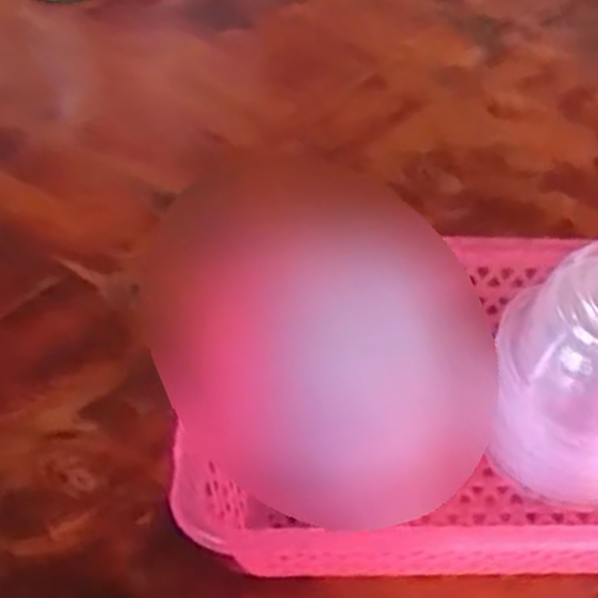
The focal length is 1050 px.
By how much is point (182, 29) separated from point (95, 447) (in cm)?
47.5

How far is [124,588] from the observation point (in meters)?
0.559

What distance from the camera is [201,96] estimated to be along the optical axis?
0.893 m

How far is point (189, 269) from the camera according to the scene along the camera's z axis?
0.743 m

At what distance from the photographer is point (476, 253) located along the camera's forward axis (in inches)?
24.95

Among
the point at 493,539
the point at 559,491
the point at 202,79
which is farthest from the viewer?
the point at 202,79

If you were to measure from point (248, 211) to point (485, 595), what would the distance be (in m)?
0.360

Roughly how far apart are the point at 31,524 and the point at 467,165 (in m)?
0.447

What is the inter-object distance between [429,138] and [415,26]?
0.176 metres

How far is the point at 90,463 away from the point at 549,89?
52.7cm

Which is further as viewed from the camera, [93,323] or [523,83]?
[523,83]

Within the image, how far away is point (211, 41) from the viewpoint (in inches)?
37.97

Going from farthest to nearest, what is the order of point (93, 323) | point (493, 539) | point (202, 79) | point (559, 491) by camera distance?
point (202, 79)
point (93, 323)
point (559, 491)
point (493, 539)

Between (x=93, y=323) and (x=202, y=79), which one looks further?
(x=202, y=79)

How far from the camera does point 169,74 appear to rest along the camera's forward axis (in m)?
0.914

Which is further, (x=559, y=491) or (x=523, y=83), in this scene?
(x=523, y=83)

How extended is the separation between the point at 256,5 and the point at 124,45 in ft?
0.467

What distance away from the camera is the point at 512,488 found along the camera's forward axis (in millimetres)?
588

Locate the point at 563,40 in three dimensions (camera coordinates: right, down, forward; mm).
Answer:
(245, -240, 948)

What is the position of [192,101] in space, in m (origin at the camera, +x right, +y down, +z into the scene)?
(-0.085, -0.163, 0.889)

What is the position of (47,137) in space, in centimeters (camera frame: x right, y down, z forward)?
(-19.3, -12.6, 85.7)

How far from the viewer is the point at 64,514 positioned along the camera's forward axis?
1.949 feet

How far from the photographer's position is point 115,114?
877mm
